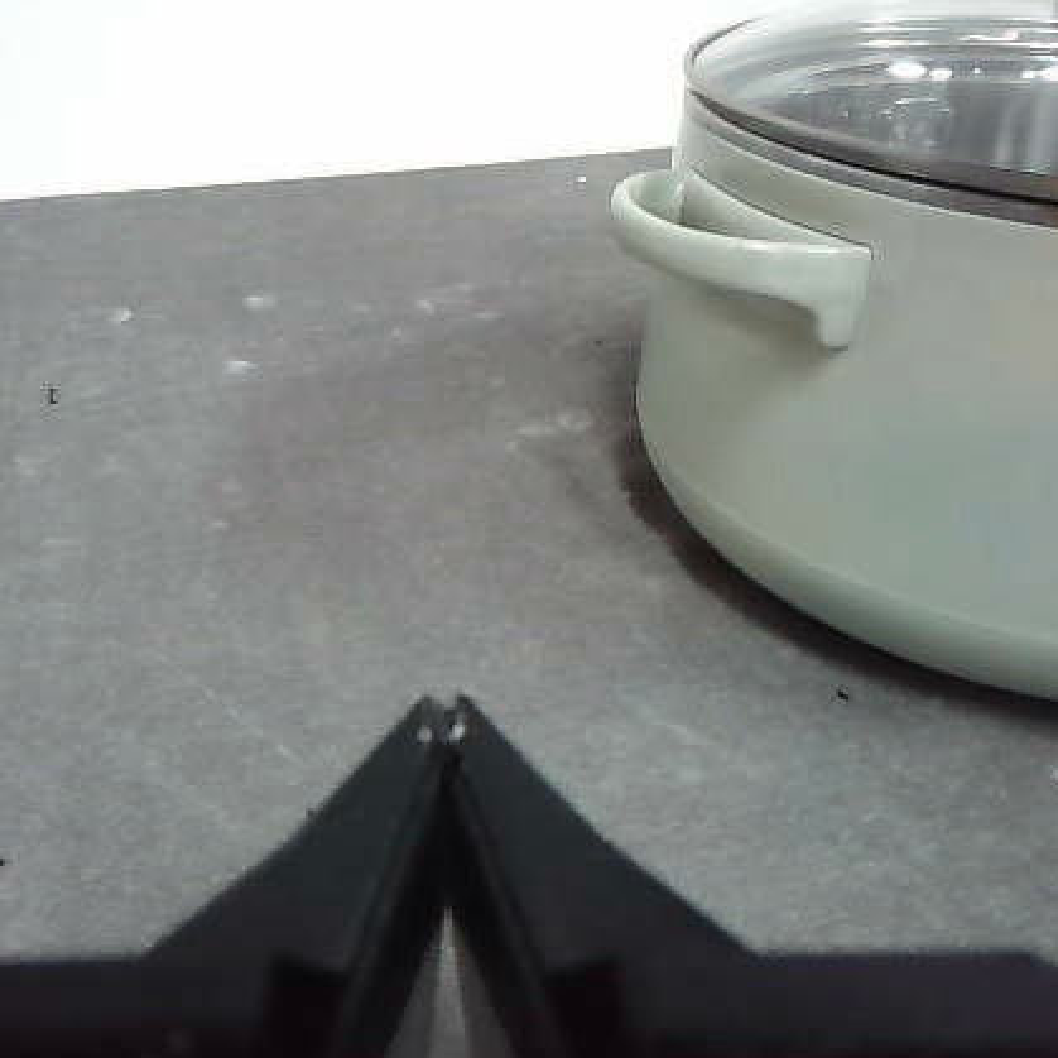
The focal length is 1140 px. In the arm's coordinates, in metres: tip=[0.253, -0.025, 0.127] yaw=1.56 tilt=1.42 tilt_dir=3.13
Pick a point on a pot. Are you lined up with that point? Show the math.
Pot: pixel (955, 453)
Where the gripper would land if lowered vertically: below the image
Error right in the image ≈ 0.117 m
Error up in the image ≈ 0.130 m
Image right, in the arm's axes = (cos(yaw), sin(yaw)) = (cos(1.56), sin(1.56)) = (0.011, 1.000)
Image up, in the arm's axes = (-sin(yaw), cos(yaw)) = (-1.000, 0.011)
Move = error right × image right + error up × image up = 0.117 × (0.011, 1.000) + 0.130 × (-1.000, 0.011) = (-0.129, 0.118) m
Target = tip + move = (0.253, -0.025) + (-0.129, 0.118) = (0.124, 0.093) m
Length of the move = √((-0.129)² + 0.118²) = 0.175 m
Lined up (within 0.02 m)? 0.175 ≥ 0.02, so no
